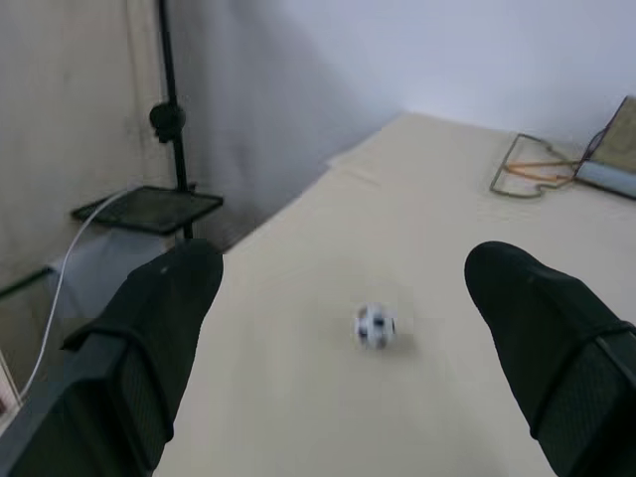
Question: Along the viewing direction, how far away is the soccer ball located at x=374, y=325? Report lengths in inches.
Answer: The depth is 8.2 inches.

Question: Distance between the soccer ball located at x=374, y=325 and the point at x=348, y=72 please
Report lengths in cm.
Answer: About 73.1 centimeters apart.

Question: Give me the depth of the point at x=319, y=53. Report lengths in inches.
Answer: It's about 32.9 inches away.

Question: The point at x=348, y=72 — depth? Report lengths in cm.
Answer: About 82.0 centimeters from the camera.

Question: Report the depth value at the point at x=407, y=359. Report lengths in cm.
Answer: 19.5 centimeters or so.

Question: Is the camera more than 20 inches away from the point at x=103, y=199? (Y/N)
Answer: Y.

